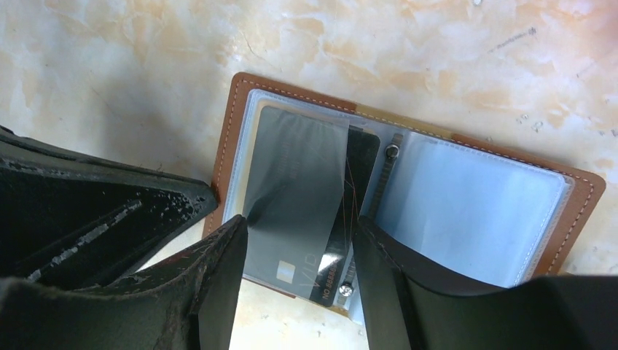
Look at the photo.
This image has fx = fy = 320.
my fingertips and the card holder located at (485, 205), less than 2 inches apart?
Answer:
no
